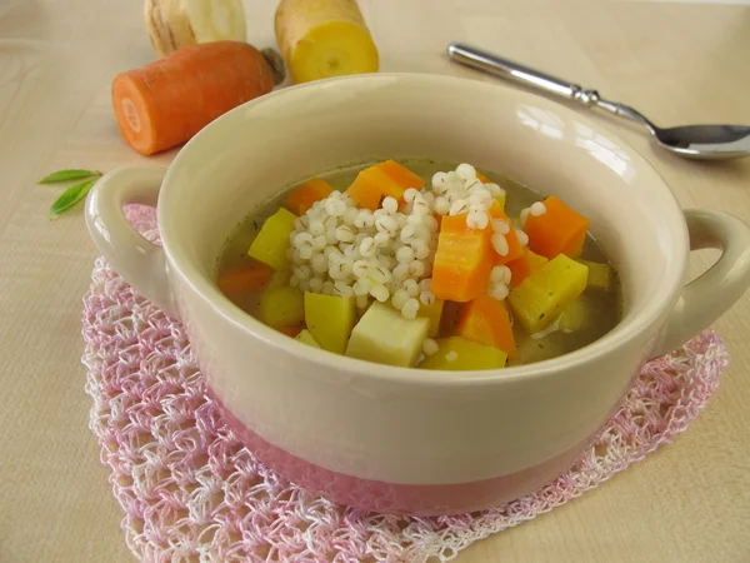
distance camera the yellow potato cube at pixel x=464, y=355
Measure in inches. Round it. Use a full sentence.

The camera sees the yellow potato cube at pixel x=464, y=355 at a depth of 11 in.

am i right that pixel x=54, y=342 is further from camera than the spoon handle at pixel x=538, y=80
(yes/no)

no

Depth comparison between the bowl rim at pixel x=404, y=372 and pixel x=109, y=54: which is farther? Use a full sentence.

Of the bowl rim at pixel x=404, y=372 and pixel x=109, y=54, the one farther from the camera is pixel x=109, y=54.

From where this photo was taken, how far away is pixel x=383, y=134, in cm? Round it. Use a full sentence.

The camera is separated from pixel x=383, y=134 by 35 cm.

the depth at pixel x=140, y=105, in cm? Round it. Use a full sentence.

The camera sees pixel x=140, y=105 at a depth of 44 cm.

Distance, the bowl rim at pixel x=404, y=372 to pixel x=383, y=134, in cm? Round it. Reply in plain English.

Straight-line distance, the bowl rim at pixel x=404, y=372 to pixel x=383, y=134: 13 cm.

